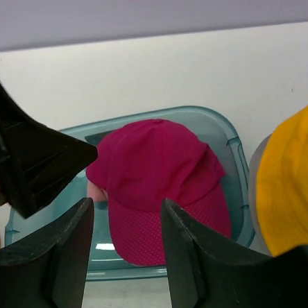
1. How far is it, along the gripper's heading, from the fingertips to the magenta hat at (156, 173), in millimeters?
Around 142 mm.
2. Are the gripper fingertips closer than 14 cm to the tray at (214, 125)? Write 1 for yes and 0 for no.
0
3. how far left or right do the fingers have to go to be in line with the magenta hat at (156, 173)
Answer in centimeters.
Right by 4.2 cm.
